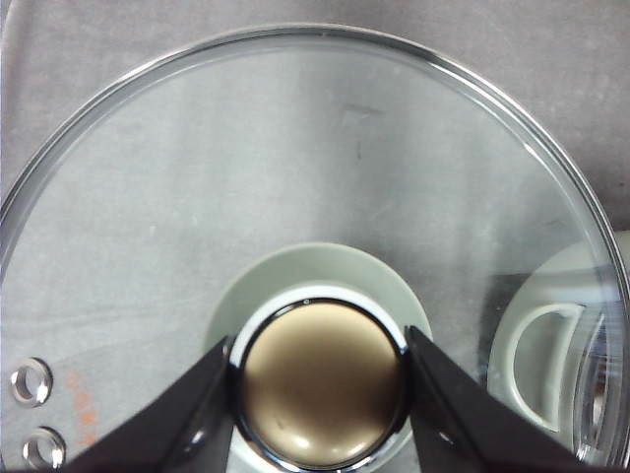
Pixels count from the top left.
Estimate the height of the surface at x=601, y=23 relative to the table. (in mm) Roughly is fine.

Measured up from the table, the surface at x=601, y=23 is at 0 mm.

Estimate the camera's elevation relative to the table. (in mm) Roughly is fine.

The lens's height over the table is 386 mm.

